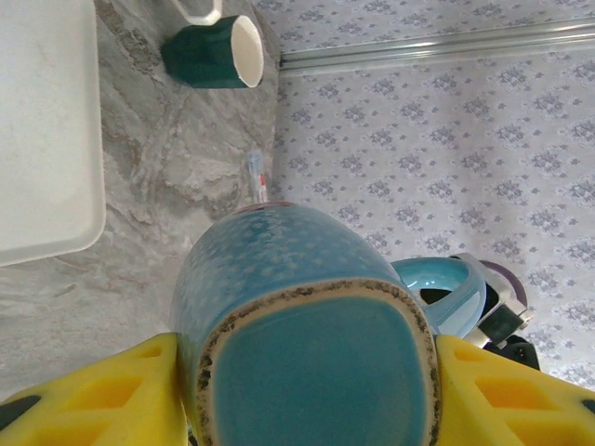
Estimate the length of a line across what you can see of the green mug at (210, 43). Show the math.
True span ~ 12.5 cm
Edges: (165, 43), (262, 45)
Span in the image = sqrt((262 - 165)**2 + (45 - 43)**2) = 97 px
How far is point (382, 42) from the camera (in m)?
0.797
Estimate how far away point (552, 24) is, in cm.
69.7
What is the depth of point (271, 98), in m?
0.792
